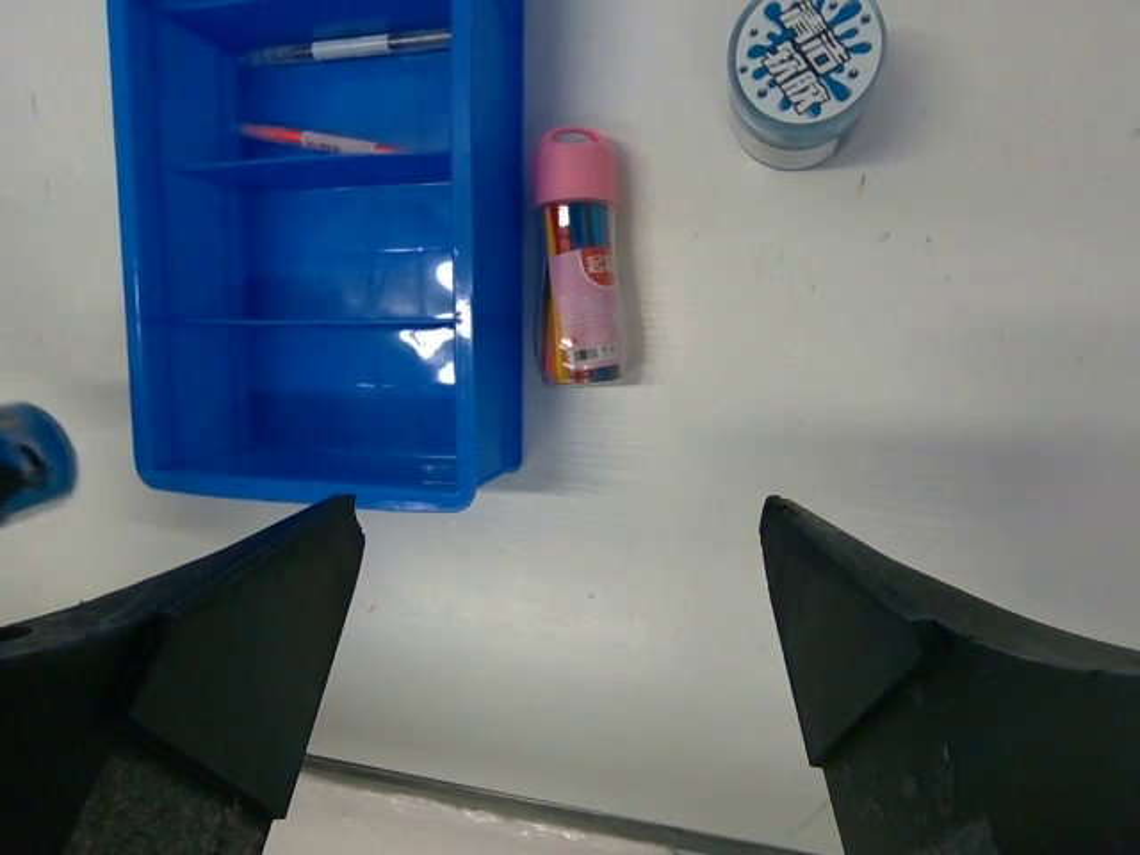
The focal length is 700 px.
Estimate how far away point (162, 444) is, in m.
0.38
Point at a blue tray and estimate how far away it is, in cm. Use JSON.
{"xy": [326, 301], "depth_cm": 42.6}
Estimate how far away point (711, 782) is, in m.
0.40
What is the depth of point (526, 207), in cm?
39.1
